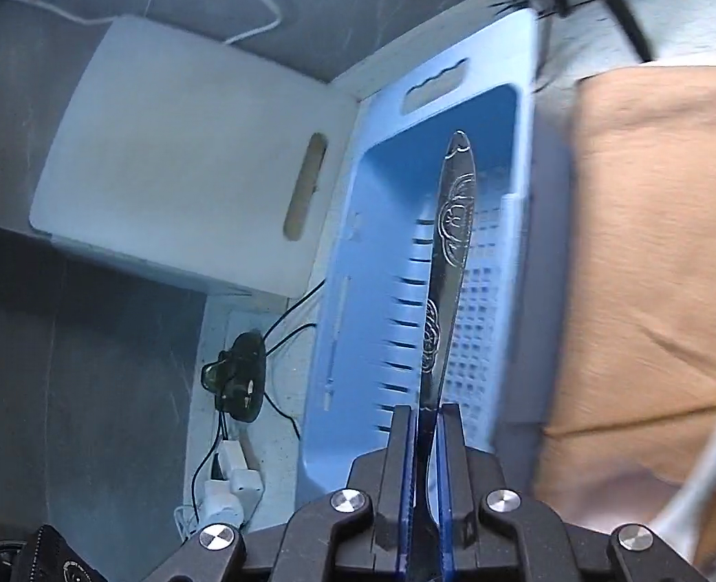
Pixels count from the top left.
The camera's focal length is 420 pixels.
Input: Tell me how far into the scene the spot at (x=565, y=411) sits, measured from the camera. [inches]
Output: 7.4
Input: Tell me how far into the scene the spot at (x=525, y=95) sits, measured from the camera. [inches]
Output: 7.6
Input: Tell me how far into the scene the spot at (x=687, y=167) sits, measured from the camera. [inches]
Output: 6.1
